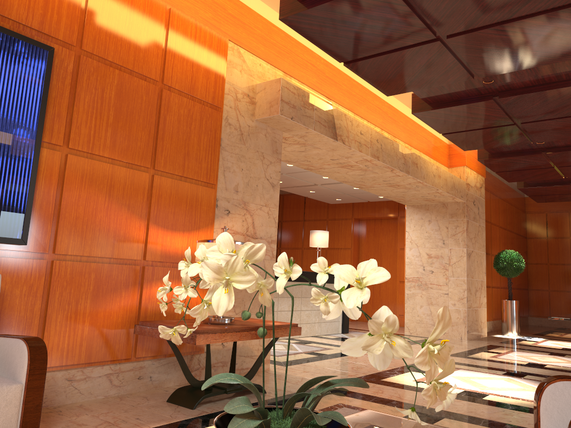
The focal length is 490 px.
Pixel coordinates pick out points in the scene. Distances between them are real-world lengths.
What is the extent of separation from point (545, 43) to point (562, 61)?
19.7 inches

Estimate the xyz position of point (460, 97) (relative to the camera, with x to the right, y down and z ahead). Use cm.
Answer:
(221, -123, 625)

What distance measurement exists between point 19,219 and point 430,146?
7.90 m

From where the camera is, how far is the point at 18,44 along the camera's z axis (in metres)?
3.44

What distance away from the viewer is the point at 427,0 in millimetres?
4003

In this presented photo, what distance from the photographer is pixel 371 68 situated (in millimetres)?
5322

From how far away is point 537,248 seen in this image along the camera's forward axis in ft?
50.5

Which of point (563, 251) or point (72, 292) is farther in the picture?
point (563, 251)

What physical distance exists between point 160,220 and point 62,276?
3.24ft

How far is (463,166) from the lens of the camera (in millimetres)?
10249

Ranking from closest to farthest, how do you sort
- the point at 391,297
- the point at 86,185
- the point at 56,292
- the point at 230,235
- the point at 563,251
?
the point at 230,235 → the point at 56,292 → the point at 86,185 → the point at 391,297 → the point at 563,251

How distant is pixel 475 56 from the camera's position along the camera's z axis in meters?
4.93

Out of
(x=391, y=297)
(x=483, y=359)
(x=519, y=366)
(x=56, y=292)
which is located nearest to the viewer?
(x=56, y=292)

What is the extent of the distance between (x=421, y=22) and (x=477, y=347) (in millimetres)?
6336

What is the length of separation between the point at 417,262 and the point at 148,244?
7485 millimetres

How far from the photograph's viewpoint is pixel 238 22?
5400 mm

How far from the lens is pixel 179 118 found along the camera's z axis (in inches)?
182

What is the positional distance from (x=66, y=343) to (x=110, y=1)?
274cm

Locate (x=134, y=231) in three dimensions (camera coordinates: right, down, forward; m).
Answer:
(-1.27, 0.31, 4.15)

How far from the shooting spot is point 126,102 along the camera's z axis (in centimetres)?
417

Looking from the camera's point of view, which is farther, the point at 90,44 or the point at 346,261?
the point at 346,261

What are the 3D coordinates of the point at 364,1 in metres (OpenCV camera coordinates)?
(0.65, -1.59, 4.08)

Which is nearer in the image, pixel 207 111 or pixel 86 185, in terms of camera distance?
pixel 86 185
